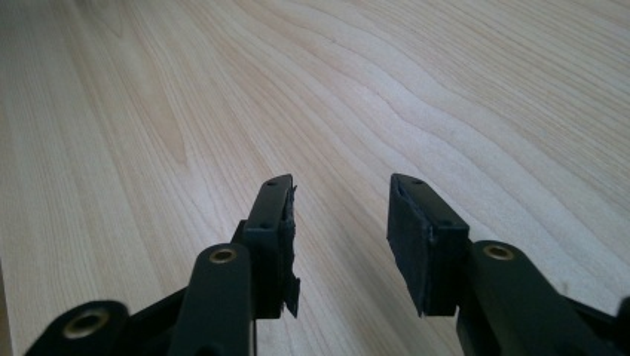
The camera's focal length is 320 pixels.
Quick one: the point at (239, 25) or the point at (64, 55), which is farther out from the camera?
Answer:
The point at (64, 55)
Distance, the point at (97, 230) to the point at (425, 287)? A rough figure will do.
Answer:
Roughly 18 cm
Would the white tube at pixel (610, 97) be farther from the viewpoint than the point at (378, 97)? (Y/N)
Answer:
White tube not visible
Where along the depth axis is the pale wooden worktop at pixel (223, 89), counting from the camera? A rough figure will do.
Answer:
Roughly 20 cm
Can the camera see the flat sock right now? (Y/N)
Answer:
N
